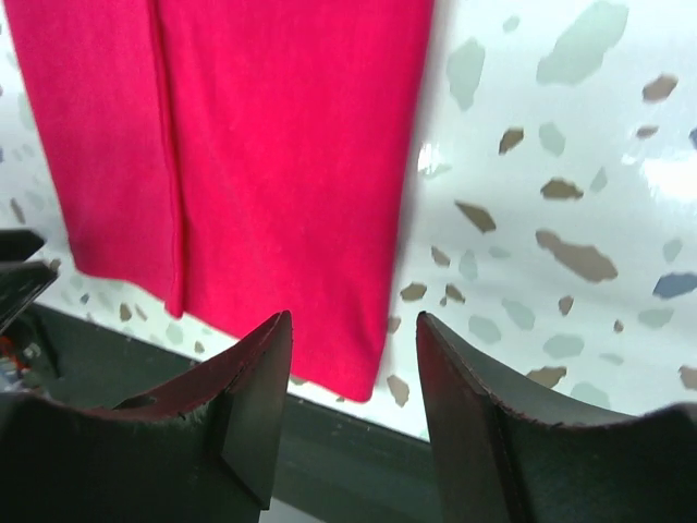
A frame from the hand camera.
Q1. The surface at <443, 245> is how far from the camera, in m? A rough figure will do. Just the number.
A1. 0.18

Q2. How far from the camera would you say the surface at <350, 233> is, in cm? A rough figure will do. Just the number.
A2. 19

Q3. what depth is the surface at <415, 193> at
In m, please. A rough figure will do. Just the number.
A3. 0.17

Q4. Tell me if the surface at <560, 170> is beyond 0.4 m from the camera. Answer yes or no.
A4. No

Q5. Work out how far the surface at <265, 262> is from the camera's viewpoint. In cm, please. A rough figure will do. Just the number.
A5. 22

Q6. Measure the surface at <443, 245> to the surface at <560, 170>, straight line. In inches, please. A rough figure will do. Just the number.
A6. 2

